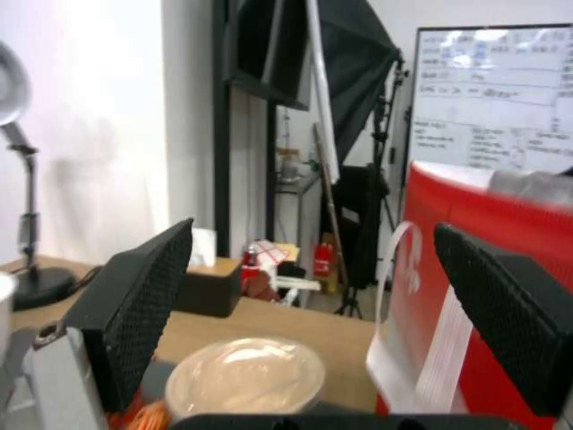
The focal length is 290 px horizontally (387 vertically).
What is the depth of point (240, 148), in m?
1.031
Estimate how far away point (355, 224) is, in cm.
232.3
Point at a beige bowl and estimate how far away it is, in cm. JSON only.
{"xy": [251, 375], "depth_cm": 43.1}
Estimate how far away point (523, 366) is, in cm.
7.8
